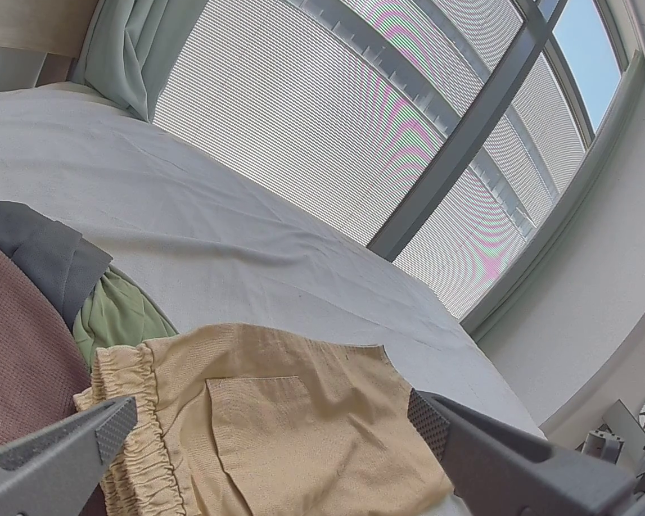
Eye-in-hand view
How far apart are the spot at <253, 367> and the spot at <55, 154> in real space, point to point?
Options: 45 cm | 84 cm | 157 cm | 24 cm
45 cm

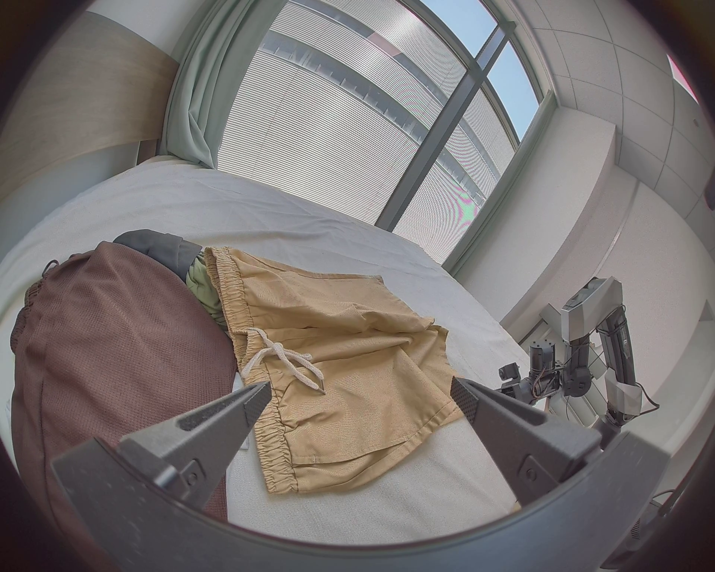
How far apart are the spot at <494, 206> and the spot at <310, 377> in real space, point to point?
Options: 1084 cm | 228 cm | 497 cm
228 cm

